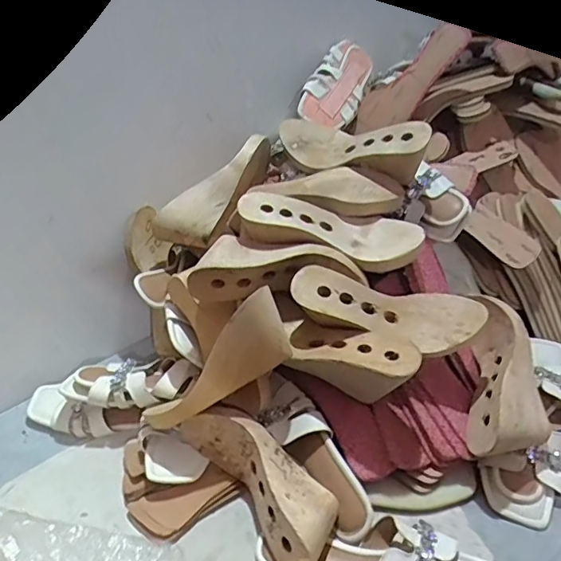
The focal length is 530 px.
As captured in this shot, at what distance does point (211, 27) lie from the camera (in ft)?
2.48

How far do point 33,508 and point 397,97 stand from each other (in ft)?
2.42

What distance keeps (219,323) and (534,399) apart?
39.6cm

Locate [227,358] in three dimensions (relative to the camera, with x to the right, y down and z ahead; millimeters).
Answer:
(-61, 90, 604)

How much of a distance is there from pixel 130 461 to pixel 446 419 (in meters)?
0.40

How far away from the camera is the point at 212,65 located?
778 millimetres

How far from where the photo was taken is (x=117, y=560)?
0.46 m

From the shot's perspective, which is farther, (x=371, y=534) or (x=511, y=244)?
(x=511, y=244)

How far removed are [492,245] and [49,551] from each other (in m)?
0.62

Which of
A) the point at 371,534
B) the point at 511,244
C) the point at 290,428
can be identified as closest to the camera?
the point at 371,534

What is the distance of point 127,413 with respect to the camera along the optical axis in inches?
28.30

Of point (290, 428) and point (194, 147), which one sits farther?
point (194, 147)

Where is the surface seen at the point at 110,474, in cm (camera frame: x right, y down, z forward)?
(-21.5, 24.5, 66.6)

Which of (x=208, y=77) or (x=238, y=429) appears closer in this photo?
(x=238, y=429)

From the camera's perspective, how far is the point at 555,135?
2.520 ft

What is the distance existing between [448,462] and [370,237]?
0.29 metres

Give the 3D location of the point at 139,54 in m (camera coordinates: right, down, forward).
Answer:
(-0.203, -0.325, 0.759)

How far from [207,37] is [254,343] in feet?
1.51

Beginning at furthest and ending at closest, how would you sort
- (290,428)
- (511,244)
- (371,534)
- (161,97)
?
(161,97) > (511,244) > (290,428) > (371,534)

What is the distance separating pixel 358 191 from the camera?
68.5cm

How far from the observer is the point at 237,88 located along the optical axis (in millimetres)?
795

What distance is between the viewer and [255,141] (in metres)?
0.77

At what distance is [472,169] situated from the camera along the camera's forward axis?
740 millimetres
